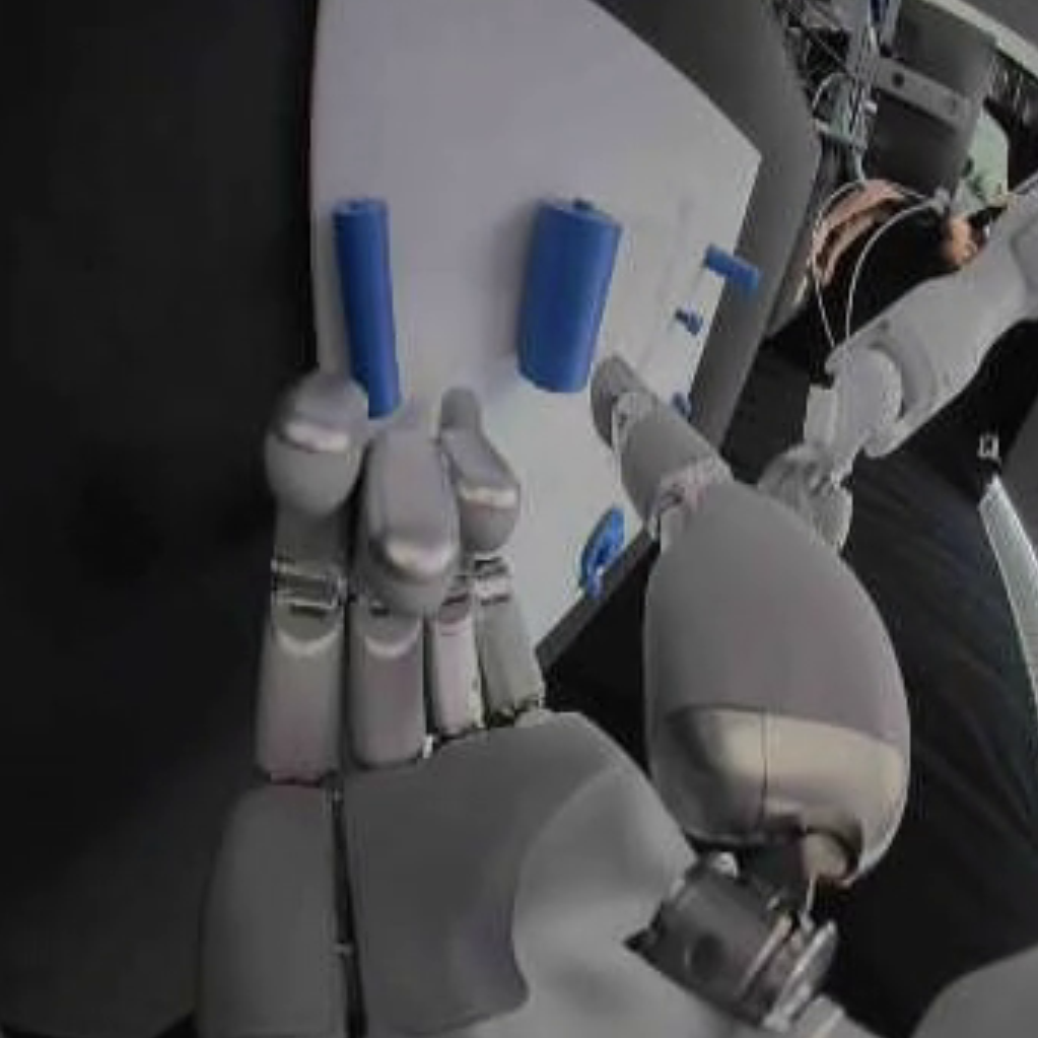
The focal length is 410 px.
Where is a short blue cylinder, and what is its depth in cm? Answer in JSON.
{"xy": [570, 263], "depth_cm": 13.7}
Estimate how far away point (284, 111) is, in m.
0.071
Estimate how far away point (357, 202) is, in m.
0.093
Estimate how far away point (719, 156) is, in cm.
24.7
